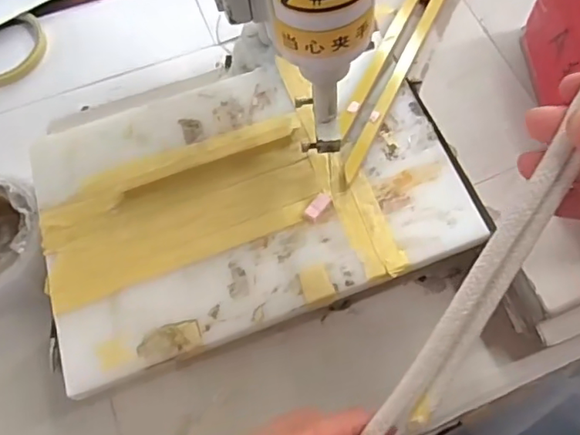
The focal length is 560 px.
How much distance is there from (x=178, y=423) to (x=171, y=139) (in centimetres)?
20.7

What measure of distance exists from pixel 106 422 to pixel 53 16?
1.259 ft

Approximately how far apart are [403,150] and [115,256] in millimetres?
222

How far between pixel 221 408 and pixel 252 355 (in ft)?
0.138

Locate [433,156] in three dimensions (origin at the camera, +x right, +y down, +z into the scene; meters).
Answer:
(0.110, -0.047, 0.416)

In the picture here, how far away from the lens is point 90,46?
21.68 inches

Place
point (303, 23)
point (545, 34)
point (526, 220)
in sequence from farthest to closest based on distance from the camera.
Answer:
point (545, 34)
point (303, 23)
point (526, 220)

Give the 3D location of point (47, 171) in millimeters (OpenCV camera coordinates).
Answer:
(-180, -36, 436)

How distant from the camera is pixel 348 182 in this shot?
1.321 ft

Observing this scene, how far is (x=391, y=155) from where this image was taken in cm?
41.8

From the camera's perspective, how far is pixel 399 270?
387mm

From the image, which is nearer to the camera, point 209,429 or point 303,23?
point 303,23

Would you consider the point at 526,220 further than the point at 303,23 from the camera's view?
No

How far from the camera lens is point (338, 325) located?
0.435 meters

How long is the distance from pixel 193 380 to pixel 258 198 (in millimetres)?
143

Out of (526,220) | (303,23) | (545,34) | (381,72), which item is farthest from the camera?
(381,72)

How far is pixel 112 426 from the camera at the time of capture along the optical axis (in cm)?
41.9

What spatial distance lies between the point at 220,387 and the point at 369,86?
0.834 feet

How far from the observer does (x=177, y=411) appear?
422mm

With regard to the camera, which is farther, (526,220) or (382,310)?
(382,310)

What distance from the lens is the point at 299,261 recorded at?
395 mm

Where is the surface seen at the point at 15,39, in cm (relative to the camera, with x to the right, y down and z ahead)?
(-26.6, -17.5, 55.8)

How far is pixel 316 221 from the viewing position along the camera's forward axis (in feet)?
1.319
